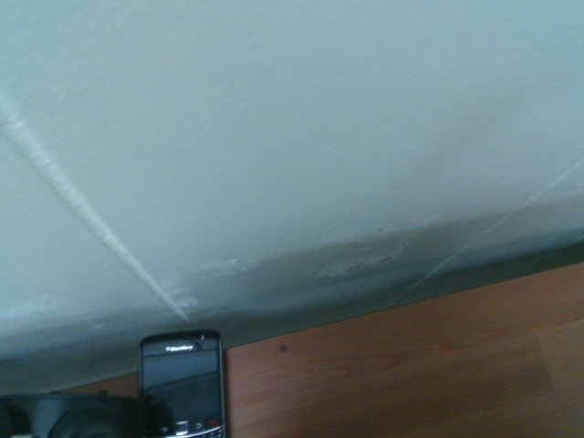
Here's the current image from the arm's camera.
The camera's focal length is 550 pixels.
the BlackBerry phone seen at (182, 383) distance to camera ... 15.6 inches
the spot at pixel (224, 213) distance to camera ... 10.2 inches
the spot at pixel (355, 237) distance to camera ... 13.6 inches
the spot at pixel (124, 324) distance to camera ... 15.6 inches
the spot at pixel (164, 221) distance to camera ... 9.8 inches
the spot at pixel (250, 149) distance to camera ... 8.2 inches
